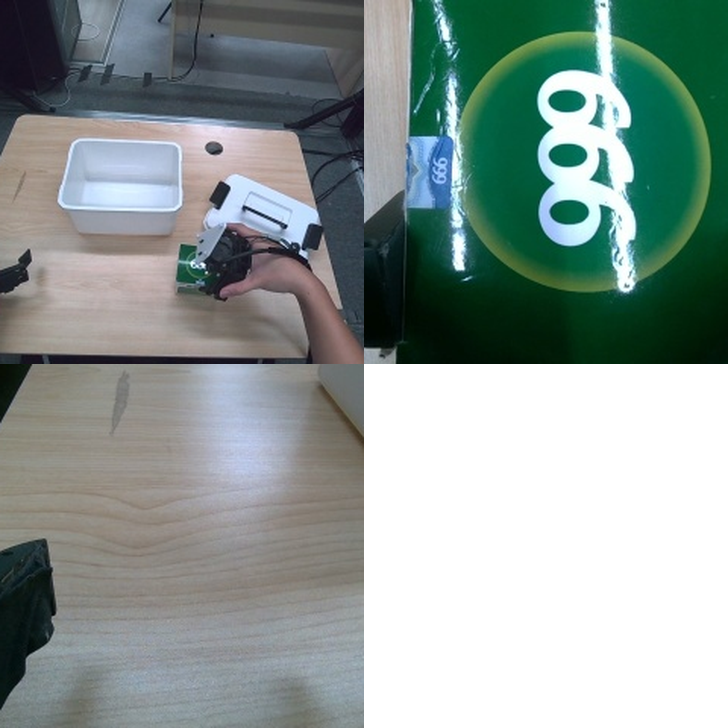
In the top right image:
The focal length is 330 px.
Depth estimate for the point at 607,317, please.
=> ~2.9 inches
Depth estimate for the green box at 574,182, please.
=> ~3.0 inches
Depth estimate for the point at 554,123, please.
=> ~3.0 inches
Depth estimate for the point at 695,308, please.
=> ~2.9 inches
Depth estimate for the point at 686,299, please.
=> ~2.9 inches
